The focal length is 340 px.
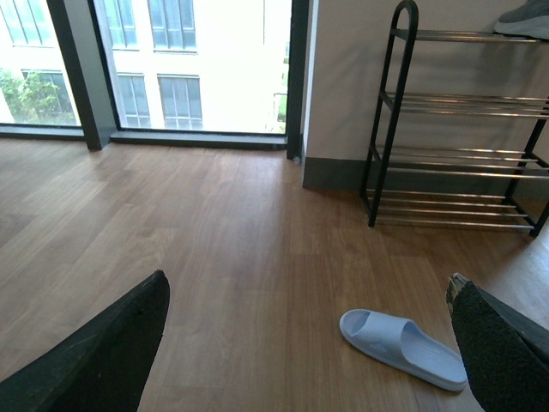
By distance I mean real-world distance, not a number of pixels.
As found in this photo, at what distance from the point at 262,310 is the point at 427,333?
35.0cm

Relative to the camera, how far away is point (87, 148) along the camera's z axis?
1494 millimetres

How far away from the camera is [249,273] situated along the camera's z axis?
0.841m

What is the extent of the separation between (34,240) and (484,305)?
1.121 metres

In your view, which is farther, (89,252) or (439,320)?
(89,252)

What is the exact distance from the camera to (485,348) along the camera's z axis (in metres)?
0.082

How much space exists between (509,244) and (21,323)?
3.993 ft

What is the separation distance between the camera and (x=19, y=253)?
0.897 meters

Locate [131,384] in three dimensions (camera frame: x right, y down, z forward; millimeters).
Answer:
(-34, 41, 80)

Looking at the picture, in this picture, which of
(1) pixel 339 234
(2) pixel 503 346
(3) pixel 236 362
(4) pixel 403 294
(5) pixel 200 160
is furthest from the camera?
(5) pixel 200 160

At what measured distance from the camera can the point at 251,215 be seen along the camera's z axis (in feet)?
3.465

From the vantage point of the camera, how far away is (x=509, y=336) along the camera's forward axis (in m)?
0.075

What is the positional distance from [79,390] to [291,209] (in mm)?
1034

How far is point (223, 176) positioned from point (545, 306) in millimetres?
1010

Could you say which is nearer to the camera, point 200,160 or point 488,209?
point 488,209

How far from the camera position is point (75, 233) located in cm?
97.5

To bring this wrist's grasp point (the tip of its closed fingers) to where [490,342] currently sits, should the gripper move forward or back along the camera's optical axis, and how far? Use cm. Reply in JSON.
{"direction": "back", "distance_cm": 2.1}

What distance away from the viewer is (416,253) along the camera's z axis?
912 mm

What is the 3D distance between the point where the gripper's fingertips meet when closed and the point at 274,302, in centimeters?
68.9

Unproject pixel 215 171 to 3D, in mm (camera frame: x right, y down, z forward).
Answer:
(-224, -150, 1313)

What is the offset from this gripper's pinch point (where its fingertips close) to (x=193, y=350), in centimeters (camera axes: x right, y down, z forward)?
(-16.6, 25.0, 56.0)

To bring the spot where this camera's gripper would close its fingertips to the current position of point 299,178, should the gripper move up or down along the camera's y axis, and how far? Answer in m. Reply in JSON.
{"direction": "up", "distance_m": 0.141}

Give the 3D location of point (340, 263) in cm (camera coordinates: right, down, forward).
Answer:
(16.9, 13.4, 87.8)

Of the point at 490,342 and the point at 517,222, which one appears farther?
the point at 517,222

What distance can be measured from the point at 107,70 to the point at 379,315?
147.5 cm

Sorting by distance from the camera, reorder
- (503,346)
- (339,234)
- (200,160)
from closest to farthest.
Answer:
1. (503,346)
2. (339,234)
3. (200,160)

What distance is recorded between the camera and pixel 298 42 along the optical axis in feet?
4.031
